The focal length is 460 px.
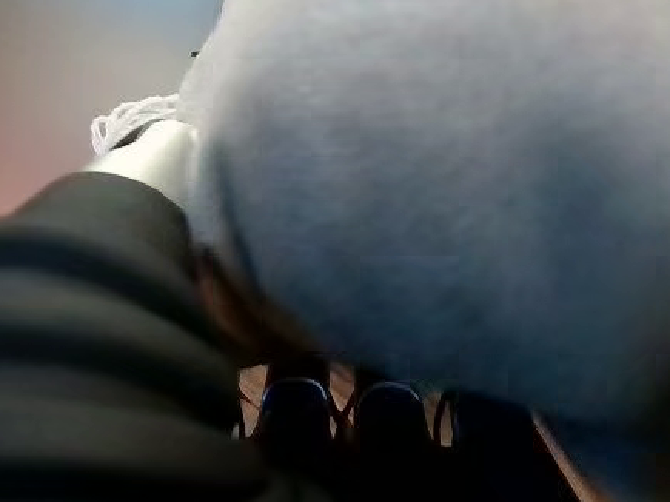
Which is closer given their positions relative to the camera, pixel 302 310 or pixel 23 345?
pixel 23 345

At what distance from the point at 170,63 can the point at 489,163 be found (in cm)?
59.7

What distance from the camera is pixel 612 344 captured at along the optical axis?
0.06 metres

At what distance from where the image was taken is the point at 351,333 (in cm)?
7.7

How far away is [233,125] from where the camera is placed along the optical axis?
79 mm

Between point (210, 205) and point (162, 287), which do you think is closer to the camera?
point (162, 287)

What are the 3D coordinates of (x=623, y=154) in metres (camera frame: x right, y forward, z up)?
(0.035, 0.056, 0.012)

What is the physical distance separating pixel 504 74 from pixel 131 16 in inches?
23.77

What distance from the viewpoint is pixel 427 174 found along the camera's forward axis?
6.6cm

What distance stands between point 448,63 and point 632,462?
67 mm

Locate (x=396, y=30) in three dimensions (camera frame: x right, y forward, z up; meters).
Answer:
(0.009, 0.065, 0.032)

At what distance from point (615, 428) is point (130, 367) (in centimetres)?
6.9

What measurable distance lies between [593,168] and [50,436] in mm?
68

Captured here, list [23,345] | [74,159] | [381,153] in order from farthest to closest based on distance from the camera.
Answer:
[74,159] > [381,153] > [23,345]

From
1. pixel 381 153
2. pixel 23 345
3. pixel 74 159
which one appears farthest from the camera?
pixel 74 159

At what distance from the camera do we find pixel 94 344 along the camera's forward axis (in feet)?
0.17

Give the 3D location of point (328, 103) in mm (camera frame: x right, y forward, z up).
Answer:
(-1, 69, 22)

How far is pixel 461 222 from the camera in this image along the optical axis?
65 mm

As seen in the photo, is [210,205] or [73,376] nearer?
[73,376]

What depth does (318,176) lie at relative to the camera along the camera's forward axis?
2.82 inches

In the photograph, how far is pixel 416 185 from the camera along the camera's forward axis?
0.07 metres

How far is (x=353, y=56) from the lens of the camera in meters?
0.07

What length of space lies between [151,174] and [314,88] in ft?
0.11
